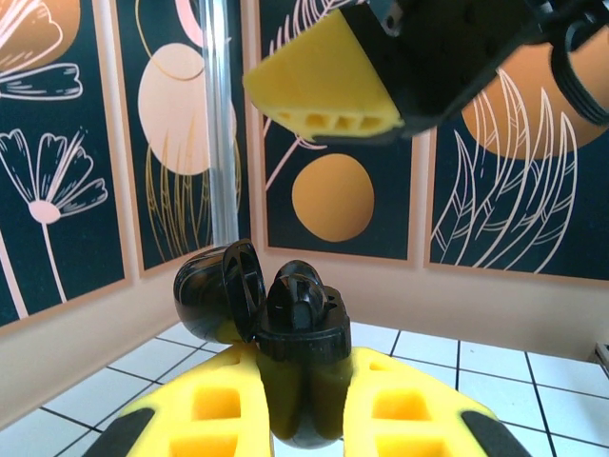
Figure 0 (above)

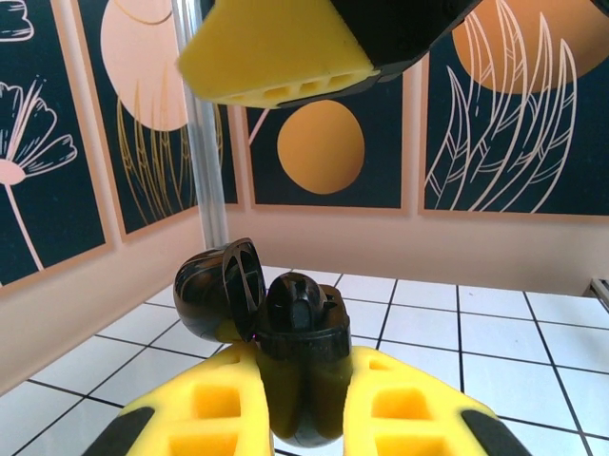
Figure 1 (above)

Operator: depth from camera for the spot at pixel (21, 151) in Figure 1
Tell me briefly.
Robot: Looks like 47.3 centimeters.
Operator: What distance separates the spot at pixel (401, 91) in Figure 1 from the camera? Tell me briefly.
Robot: Roughly 64.9 centimeters.
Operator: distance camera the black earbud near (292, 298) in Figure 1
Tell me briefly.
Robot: Approximately 7.6 centimeters.
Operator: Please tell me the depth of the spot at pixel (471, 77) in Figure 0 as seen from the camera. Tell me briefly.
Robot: Depth: 14.4 centimeters.
